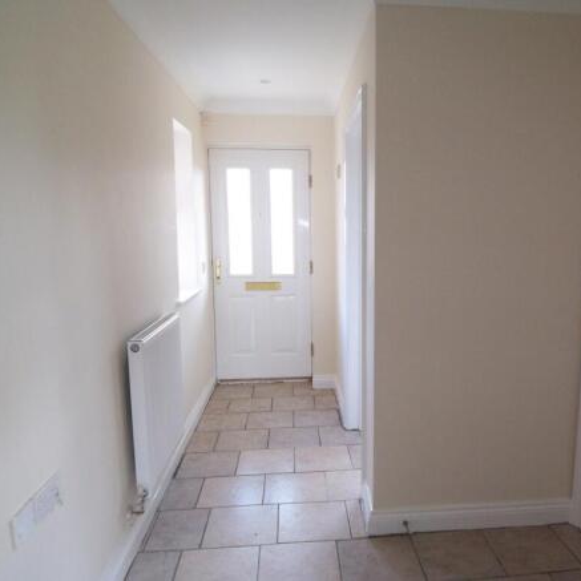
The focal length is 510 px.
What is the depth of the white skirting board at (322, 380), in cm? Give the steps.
Endpoints: (311, 381), (335, 381)
Real size ~ 20.5 cm
Size in the image = 335 - 311 = 24 px
Depth = focal length * real size / size in the image = 510 * 20.5 / 24 = 435.6 cm
